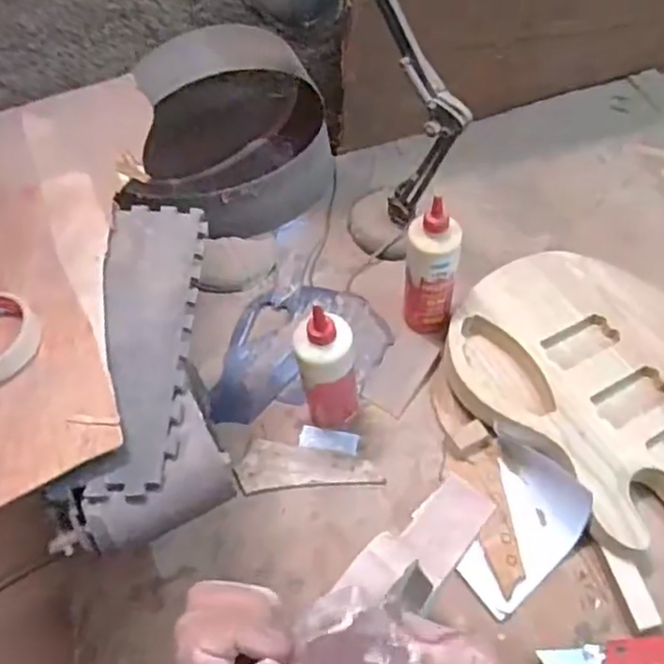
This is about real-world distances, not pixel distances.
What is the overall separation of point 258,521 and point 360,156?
62.4cm

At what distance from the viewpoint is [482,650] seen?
261 mm

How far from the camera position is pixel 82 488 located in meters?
0.514

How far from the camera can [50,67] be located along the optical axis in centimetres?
89.2

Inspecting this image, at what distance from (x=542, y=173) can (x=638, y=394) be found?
18.62 inches

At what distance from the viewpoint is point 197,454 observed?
0.540 metres

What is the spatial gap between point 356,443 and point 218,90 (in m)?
0.607

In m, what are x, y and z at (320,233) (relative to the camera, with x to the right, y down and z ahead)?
(-0.018, -0.155, 0.995)

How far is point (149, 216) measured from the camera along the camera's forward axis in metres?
0.664

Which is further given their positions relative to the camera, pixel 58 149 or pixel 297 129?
pixel 297 129

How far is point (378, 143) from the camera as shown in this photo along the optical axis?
3.519 ft

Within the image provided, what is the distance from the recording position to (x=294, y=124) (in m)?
1.071

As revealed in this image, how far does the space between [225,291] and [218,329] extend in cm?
6.3

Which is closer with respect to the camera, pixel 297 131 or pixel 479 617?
pixel 479 617

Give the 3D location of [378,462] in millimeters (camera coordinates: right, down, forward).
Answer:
(58, 161, 790)

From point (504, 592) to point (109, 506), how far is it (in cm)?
43.6

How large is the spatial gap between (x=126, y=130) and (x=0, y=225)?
0.168 m

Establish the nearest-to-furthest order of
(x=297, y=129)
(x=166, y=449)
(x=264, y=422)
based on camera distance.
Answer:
(x=166, y=449) < (x=264, y=422) < (x=297, y=129)

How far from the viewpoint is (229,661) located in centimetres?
27.8

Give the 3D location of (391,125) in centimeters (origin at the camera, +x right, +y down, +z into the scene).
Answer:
(10.0, -34.6, 104.6)

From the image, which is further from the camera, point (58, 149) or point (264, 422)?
point (264, 422)

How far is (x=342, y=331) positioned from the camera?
0.686 m

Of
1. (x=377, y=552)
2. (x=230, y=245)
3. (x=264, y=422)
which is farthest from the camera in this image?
(x=230, y=245)
